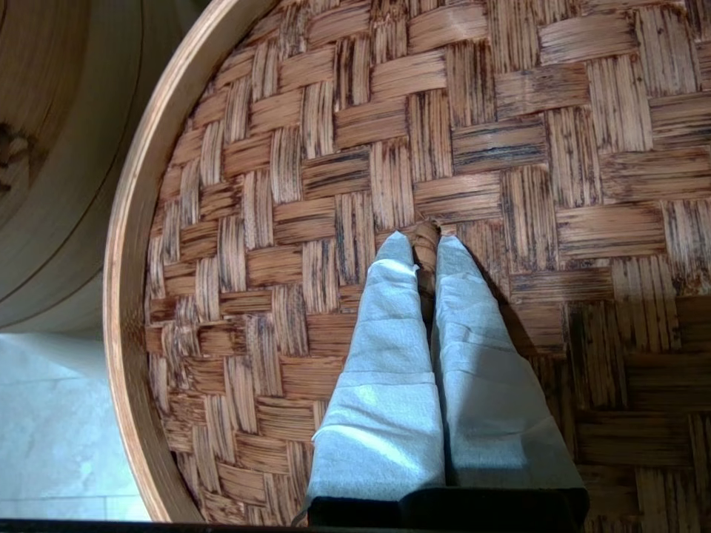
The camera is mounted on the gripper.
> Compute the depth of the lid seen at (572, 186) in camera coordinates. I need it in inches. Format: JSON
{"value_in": 4}
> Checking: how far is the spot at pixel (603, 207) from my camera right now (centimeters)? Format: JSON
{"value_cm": 11}
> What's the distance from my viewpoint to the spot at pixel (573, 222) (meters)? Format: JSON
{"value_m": 0.11}
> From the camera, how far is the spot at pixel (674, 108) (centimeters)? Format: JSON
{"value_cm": 11}
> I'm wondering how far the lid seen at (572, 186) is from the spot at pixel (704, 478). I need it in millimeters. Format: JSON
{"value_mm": 70}
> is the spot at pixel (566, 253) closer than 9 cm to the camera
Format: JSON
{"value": false}
